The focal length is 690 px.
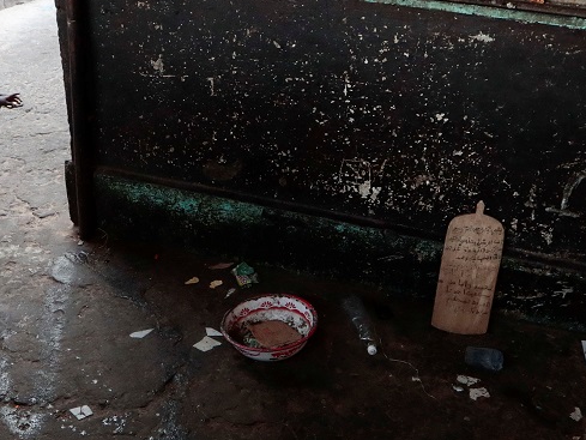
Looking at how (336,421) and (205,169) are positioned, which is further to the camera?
(205,169)

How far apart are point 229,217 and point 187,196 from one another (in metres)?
0.30

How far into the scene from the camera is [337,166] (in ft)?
12.9

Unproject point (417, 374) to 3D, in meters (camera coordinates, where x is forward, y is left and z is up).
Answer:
(3.64, -0.66, -0.83)

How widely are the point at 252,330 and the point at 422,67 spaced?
1687 millimetres

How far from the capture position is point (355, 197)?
400cm

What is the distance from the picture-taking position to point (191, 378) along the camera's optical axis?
11.6 feet

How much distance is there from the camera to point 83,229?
4.57m

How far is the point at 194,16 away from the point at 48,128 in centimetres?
283

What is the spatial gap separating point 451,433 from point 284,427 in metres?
0.81

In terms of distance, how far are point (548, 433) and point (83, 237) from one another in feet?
10.1

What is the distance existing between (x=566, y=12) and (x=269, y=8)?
143 centimetres

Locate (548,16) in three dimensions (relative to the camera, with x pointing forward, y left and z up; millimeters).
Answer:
(3243, -1159, 919)

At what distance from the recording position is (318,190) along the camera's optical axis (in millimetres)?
4041

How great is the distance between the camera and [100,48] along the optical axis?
4055mm

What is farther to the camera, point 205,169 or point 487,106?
point 205,169

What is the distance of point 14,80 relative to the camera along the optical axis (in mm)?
7071

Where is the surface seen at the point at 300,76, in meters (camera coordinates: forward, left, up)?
(3.74, -0.03, 0.76)

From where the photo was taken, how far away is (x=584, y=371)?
3.71 meters

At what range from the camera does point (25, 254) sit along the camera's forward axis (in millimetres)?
4405
